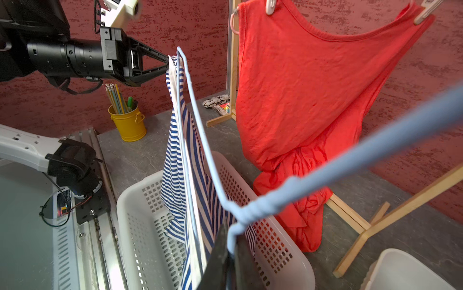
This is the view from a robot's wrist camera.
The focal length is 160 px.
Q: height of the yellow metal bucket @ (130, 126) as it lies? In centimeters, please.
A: about 10.8 centimeters
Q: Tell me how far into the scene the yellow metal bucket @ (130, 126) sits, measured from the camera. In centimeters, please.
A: about 59.3 centimeters
